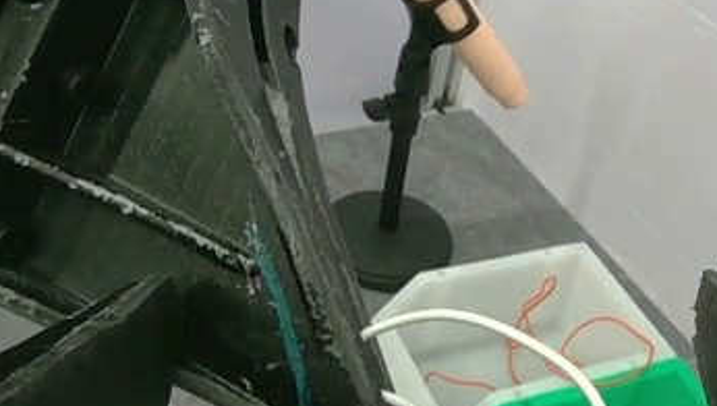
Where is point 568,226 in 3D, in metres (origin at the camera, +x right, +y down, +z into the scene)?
(0.196, 0.022, 0.815)

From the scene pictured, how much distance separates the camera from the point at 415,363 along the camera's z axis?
2.127ft

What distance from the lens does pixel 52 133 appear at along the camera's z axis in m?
0.167

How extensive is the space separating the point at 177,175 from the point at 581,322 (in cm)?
52.7

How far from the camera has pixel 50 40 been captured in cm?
15.8

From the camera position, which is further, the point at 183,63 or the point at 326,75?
the point at 326,75

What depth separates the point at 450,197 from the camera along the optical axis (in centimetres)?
82.6

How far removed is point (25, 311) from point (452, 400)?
507 millimetres

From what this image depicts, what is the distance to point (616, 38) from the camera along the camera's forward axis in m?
0.742

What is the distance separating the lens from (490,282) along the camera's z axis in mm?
636

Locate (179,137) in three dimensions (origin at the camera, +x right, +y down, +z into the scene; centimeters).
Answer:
(-3.2, -1.2, 16.5)

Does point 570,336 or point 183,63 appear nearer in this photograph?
point 183,63

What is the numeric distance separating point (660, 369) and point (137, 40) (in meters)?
0.492

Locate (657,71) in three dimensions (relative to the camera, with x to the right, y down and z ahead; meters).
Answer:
(0.243, -0.106, 0.705)

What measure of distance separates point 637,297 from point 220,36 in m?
0.663

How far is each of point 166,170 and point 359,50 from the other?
77.7 centimetres

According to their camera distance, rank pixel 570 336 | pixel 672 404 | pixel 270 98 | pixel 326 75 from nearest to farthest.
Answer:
pixel 270 98 < pixel 672 404 < pixel 570 336 < pixel 326 75

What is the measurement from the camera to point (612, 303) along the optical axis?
0.632 metres

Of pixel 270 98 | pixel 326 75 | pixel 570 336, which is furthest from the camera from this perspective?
pixel 326 75

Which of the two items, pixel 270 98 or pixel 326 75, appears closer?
pixel 270 98

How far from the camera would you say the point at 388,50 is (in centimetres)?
94.0

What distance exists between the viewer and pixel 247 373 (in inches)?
6.16

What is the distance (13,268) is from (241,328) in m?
0.044
